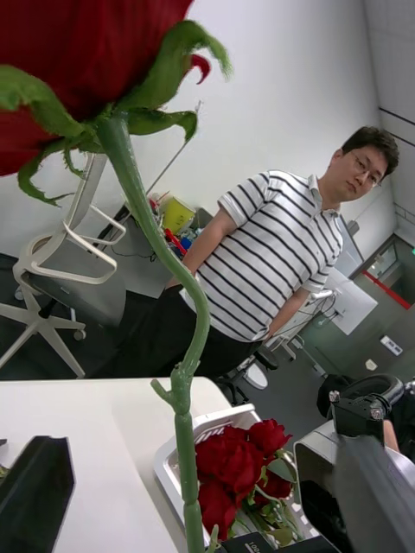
the point at column 384, row 81 to the point at column 236, row 434 straight line (centimetres):
355.5
viewer distance to the point at column 233, row 323 (centimetres):
119.1
the point at column 384, row 81 camera range (centimetres):
306.1
spatial distance the point at column 333, row 433 to the point at column 198, row 457 (centimetres):
55.1
deeper of the point at column 333, row 433 and the point at column 198, row 457:
point at column 198, row 457
camera proximity the point at column 236, row 434 vs the point at column 341, row 325:
point at column 236, row 434
distance camera to the point at column 288, row 532 (centimetres):
60.1
